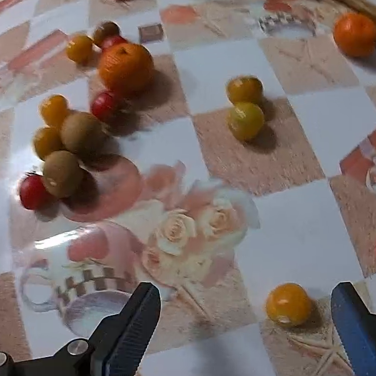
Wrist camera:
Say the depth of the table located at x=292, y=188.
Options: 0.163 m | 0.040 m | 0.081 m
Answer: 0.163 m
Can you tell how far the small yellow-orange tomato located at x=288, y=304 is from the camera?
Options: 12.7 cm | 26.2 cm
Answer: 12.7 cm
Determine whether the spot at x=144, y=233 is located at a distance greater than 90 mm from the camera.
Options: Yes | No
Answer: Yes
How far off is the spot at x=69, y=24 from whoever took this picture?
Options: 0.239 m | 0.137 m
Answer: 0.239 m
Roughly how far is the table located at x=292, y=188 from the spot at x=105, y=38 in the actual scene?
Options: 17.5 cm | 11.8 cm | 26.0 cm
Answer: 17.5 cm
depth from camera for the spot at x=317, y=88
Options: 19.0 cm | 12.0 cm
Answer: 19.0 cm
